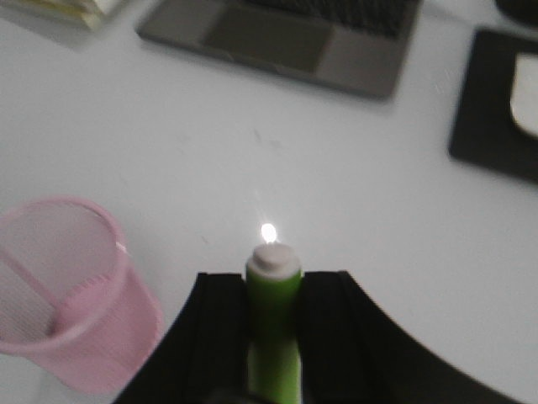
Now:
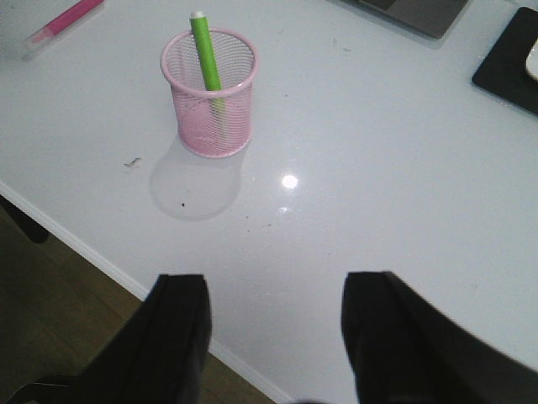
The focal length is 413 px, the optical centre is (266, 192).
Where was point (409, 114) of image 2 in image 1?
[376, 221]
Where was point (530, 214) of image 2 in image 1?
out of view
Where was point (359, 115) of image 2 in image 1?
[307, 240]
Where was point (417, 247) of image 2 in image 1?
out of view
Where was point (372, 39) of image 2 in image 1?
[304, 119]
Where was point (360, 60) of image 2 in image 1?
[293, 152]
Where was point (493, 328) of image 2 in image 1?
out of view
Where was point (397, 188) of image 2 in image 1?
hidden
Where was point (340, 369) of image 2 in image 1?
out of view
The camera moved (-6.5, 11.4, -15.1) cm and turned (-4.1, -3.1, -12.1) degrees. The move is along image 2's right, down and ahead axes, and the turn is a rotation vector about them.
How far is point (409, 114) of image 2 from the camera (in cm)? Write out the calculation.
Match in image 1: (376, 221)
Lens distortion: small
With the camera's turn undone = (376, 221) rotated by (4.1, 3.1, 12.1) degrees = (394, 217)
Disparity in y = 217 - 114 = 103 px
Pixels from centre = 217 - 192 = 25 px
Depth = (focal length * move down - pixels from centre * move ahead) / disparity = (413 * 11.4 - 25 * (-15.1)) / 103 = (4708.2 - (-377.5)) / 103 = 5085.7 / 103 = 49.4 cm
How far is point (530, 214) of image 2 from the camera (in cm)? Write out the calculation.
Match in image 1: out of view, so can't triangulate
Depth by eye ~ 43.4 cm
